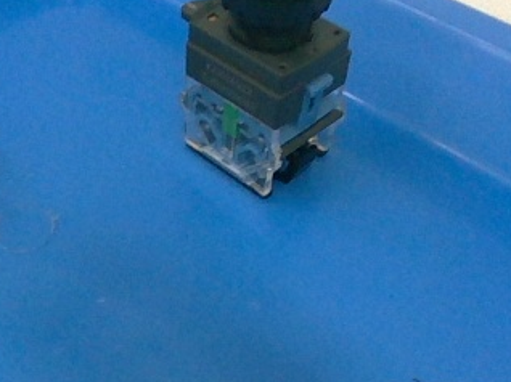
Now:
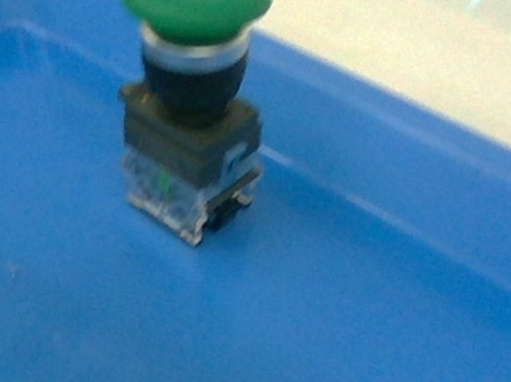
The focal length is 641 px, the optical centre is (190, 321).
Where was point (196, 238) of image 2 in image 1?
[266, 189]
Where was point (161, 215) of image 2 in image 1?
[225, 162]
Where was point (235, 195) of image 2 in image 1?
[311, 139]
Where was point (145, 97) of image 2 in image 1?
[215, 14]
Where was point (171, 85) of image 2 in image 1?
out of view
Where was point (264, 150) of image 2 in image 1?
[346, 88]
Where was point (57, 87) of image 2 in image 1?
[103, 19]
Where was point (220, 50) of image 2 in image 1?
out of view
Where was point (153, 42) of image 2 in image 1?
out of view
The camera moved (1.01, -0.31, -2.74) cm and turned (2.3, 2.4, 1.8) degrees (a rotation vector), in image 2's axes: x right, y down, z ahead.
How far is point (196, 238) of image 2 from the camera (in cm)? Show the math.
Same point in image 1: (266, 189)
Lens distortion: small
With the camera's turn undone = (266, 189) rotated by (-2.3, -2.4, -1.8) degrees = (235, 214)
Shift in x = 235 - 196 = 39 px
Pixels from centre = 235 - 190 = 45 px
Depth = (focal length * move right - pixels from centre * move ahead) / shift = (641 * 1.01 - 45 * (-2.74)) / 39 = (647.41 - (-123.3)) / 39 = 770.71 / 39 = 19.8 cm
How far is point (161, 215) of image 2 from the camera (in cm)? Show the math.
Same point in image 1: (225, 162)
Lens distortion: small
With the camera's turn undone = (225, 162) rotated by (-2.3, -2.4, -1.8) degrees = (193, 189)
Shift in x = 193 - 161 = 32 px
Pixels from centre = 193 - 190 = 3 px
Depth = (focal length * move right - pixels from centre * move ahead) / shift = (641 * 1.01 - 3 * (-2.74)) / 32 = (647.41 - (-8.22)) / 32 = 655.63 / 32 = 20.5 cm
